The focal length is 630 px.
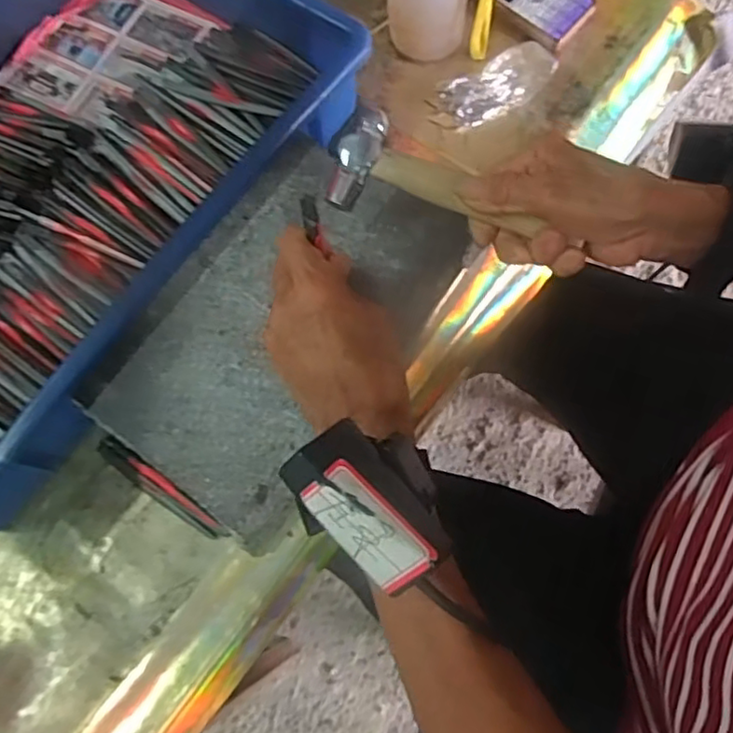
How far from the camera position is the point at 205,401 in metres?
0.387

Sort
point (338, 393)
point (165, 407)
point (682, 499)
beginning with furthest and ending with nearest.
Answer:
point (165, 407) > point (682, 499) > point (338, 393)

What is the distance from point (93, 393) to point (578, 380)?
1.186 ft

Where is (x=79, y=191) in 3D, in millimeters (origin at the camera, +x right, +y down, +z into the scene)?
(-192, -118, 448)

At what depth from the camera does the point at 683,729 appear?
0.896 feet

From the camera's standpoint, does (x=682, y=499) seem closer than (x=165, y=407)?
Yes

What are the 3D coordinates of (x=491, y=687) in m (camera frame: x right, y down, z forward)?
(0.053, 0.133, 0.257)

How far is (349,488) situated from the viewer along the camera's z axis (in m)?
0.243

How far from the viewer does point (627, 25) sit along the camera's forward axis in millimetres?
505

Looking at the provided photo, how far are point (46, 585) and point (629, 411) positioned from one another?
0.435 meters

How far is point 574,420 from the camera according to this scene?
51.3 cm

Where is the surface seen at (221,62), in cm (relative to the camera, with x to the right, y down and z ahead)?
(-10.4, -22.4, 47.7)

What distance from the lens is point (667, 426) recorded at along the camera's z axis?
0.485 m

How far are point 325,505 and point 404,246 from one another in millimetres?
212

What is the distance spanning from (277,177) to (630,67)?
0.308m

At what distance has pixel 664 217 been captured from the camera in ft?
0.993

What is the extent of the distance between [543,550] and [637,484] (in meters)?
0.093

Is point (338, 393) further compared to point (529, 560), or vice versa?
point (529, 560)

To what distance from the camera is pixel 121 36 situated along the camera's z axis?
53.6 centimetres

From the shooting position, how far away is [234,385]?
38.9 centimetres

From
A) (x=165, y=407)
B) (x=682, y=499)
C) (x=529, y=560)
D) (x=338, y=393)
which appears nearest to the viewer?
(x=338, y=393)

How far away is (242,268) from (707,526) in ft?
1.015

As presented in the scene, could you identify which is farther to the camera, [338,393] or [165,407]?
[165,407]
